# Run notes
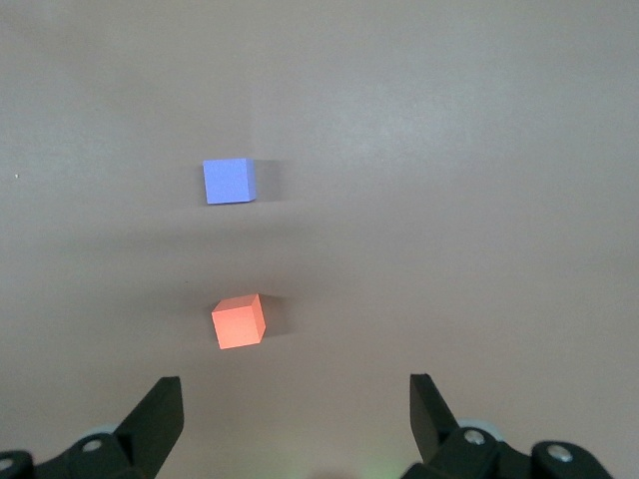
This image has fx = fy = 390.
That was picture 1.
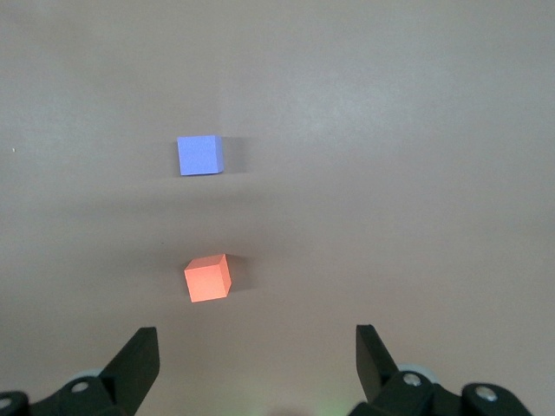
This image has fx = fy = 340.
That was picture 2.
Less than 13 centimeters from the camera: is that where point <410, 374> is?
yes

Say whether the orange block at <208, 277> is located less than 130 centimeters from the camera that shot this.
yes

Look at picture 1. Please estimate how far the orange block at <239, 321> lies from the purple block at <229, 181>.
Between the orange block at <239, 321> and the purple block at <229, 181>, the distance is 21 centimeters.

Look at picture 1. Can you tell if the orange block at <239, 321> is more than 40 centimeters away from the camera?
yes

